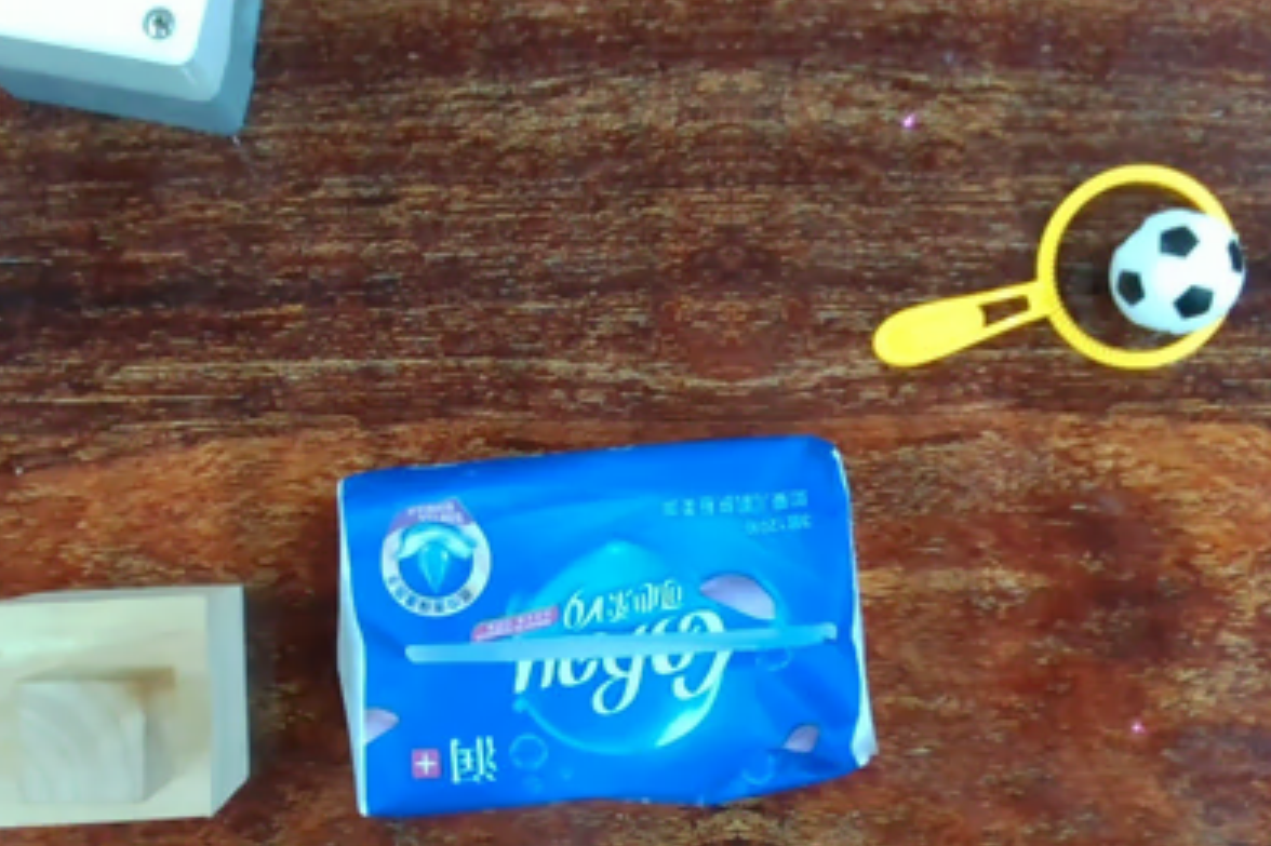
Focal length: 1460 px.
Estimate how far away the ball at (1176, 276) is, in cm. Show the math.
True size ≈ 3.5 cm
Edges: (1176, 212), (1176, 335)
Size in the image = 335 − 212 = 123 px
Depth = focal length × true size / size in the image = 1460 × 3.5 / 123 = 41.5 cm
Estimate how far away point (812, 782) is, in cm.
41.7
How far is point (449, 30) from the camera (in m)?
0.44
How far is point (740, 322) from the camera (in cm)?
44.6
